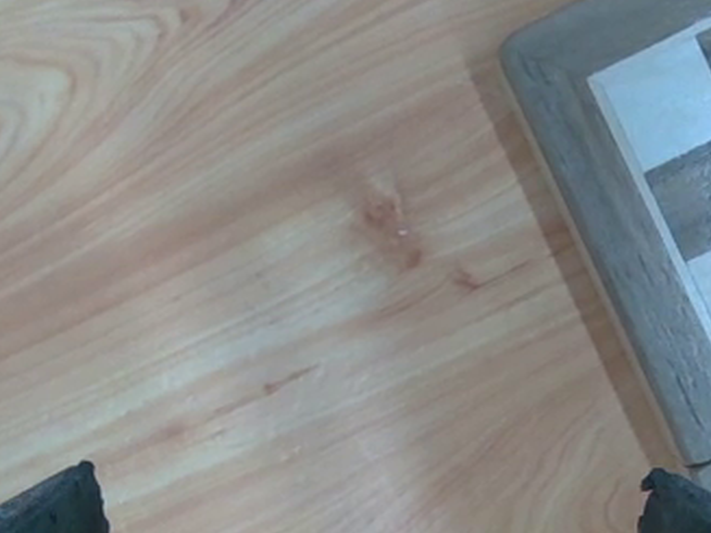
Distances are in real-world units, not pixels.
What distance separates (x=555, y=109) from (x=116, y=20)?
15.2cm

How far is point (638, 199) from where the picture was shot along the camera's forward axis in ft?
0.937

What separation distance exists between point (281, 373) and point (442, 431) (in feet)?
0.193

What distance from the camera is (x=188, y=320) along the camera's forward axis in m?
0.327

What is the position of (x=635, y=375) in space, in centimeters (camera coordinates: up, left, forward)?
(-3.6, -9.3, 30.8)

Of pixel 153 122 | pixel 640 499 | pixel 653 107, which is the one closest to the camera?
pixel 653 107

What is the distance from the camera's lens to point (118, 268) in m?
0.331

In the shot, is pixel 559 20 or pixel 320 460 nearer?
pixel 559 20

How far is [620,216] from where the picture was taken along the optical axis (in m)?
0.286

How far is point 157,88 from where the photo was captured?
1.082ft

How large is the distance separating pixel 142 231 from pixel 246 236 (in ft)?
0.120

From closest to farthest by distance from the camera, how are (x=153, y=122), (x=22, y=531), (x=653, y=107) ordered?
(x=22, y=531)
(x=653, y=107)
(x=153, y=122)

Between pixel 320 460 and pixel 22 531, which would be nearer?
pixel 22 531

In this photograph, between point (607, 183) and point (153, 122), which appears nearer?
point (607, 183)

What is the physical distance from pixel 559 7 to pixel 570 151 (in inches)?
2.16

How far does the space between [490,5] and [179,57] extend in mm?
105

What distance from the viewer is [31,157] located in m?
0.335

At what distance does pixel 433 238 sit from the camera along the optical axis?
0.318 metres

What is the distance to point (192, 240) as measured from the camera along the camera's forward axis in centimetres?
32.7

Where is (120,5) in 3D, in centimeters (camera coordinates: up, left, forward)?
(8.7, 7.9, 33.2)

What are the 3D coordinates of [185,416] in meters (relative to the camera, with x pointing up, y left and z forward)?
(-0.053, 0.059, 0.327)

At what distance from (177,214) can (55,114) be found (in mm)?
55

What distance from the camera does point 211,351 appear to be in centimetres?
32.6
